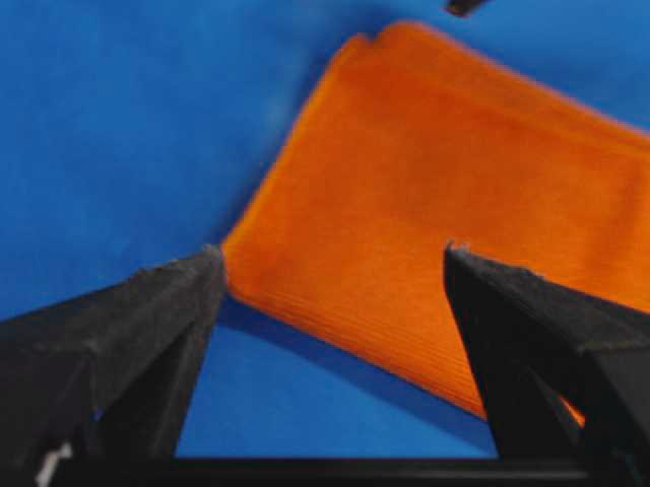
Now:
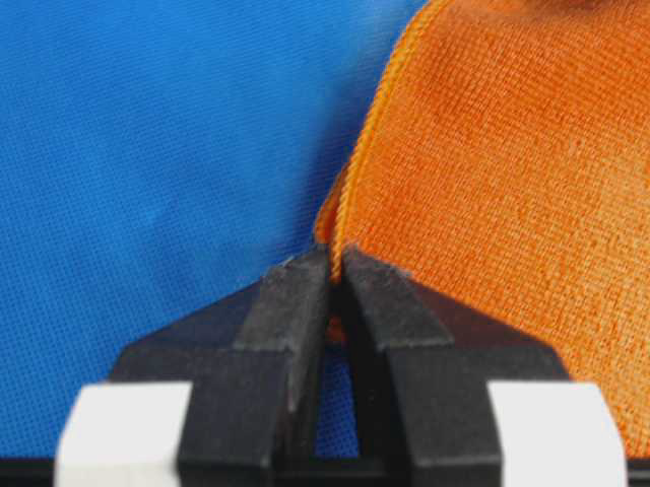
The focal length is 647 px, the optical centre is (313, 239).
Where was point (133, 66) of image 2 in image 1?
[107, 157]
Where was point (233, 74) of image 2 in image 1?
[174, 161]
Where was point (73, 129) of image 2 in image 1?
[66, 198]
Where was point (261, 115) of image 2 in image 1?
[193, 188]
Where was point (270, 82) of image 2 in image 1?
[199, 166]
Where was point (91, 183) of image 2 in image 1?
[78, 233]
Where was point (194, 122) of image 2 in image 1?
[148, 193]
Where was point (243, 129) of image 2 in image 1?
[180, 197]
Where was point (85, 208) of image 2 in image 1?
[74, 249]
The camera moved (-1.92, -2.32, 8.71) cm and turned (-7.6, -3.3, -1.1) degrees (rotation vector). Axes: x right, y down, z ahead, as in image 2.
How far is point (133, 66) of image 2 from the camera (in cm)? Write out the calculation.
In image 1: (107, 157)
Lens distortion: small
With the camera's turn undone = (107, 157) rotated by (7.6, 3.3, 1.1) degrees = (145, 66)
Shift in x = 145 - 133 = 12 px
Pixels from centre = 145 - 313 = -168 px
Depth = (focal length × move right - pixels from centre × move ahead) / shift = (647 × (-1.92) - (-168) × 8.71) / 12 = (-1242.24 - (-1463.28)) / 12 = 221.04 / 12 = 18.4 cm
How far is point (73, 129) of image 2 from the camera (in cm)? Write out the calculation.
In image 1: (66, 198)
Lens distortion: small
With the camera's turn undone = (66, 198) rotated by (7.6, 3.3, 1.1) degrees = (106, 108)
Shift in x = 106 - 73 = 33 px
Pixels from centre = 106 - 313 = -207 px
Depth = (focal length × move right - pixels from centre × move ahead) / shift = (647 × (-1.92) - (-207) × 8.71) / 33 = (-1242.24 - (-1802.97)) / 33 = 560.73 / 33 = 17.0 cm
